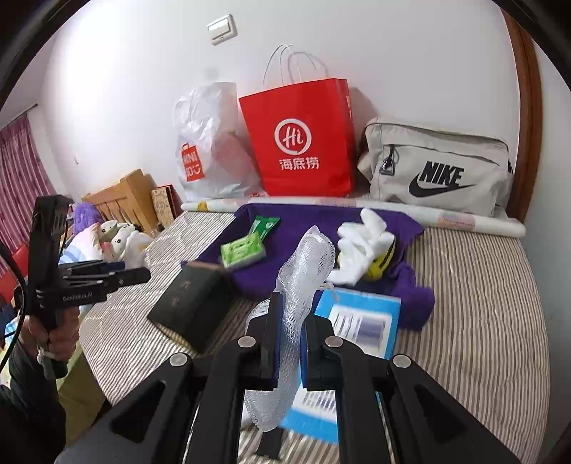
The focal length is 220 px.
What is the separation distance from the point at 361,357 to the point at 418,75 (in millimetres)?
567

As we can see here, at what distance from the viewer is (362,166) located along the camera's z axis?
1.445ft

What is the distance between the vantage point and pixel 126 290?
0.398 metres

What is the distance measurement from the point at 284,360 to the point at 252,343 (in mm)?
36

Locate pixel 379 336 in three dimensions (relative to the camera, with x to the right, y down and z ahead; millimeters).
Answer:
(84, 88, 182)

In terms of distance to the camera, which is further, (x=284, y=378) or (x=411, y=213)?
(x=411, y=213)

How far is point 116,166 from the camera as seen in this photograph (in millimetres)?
949

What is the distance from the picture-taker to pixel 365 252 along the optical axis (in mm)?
267

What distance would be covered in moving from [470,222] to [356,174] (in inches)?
11.07

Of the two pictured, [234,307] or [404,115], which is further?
[404,115]

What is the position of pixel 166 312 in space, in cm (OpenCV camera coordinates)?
(-16.4, 9.3, 24.9)

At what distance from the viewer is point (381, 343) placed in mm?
176

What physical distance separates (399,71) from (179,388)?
1.961 ft

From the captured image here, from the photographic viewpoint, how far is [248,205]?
1.577ft

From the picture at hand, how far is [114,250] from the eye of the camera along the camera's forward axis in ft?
3.194

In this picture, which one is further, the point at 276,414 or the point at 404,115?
the point at 404,115

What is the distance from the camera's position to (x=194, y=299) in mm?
262

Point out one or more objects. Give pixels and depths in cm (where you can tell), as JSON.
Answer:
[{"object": "blue carton", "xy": [357, 321], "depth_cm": 20.0}, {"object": "dark green book", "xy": [193, 307], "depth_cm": 25.5}, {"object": "clear white mesh sleeve", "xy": [303, 275]}]
